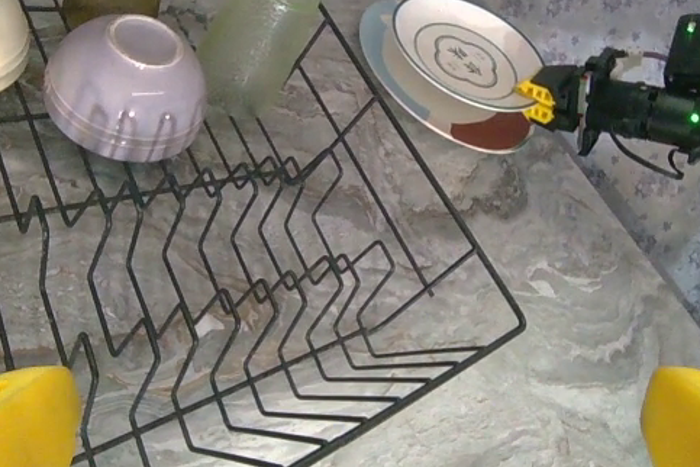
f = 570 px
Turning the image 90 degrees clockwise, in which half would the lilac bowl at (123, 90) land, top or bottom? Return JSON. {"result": "top"}
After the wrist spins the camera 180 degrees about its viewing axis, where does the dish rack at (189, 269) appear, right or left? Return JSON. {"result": "right"}
